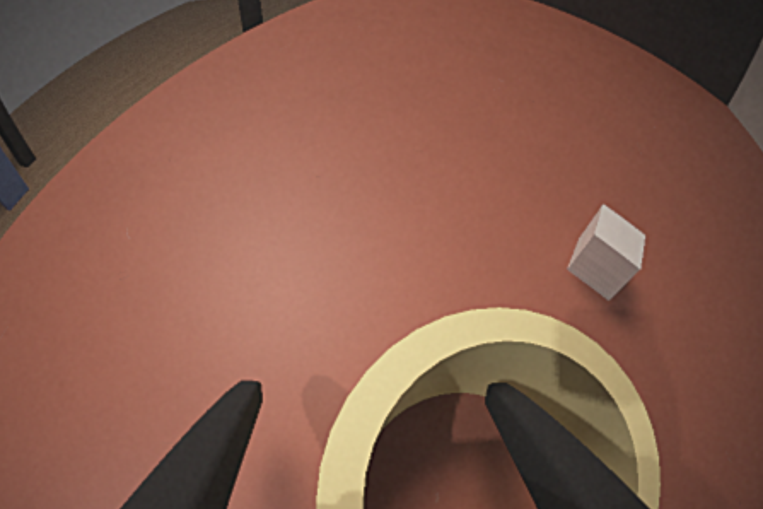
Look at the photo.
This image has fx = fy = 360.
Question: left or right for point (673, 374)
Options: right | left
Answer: right

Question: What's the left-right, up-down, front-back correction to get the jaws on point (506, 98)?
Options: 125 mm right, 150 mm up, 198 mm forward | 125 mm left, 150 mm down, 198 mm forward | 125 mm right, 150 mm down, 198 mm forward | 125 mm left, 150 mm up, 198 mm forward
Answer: 125 mm right, 150 mm up, 198 mm forward

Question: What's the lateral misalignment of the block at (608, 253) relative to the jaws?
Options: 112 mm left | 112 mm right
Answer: 112 mm right

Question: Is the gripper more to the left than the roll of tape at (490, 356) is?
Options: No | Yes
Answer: Yes

